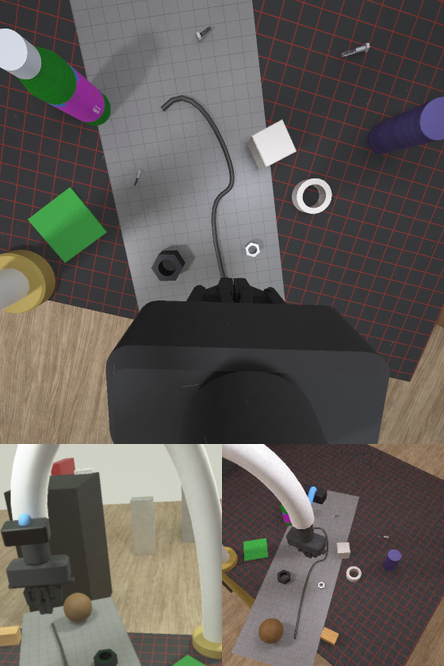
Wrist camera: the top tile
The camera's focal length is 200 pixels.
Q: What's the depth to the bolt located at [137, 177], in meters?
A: 0.281 meters
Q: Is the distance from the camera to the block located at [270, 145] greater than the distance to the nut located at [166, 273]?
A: no
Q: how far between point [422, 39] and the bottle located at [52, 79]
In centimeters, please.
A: 43.9 centimeters
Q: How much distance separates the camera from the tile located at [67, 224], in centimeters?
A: 29.1 centimeters
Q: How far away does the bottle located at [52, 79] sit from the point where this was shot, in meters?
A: 0.186 meters
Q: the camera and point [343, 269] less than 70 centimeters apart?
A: yes
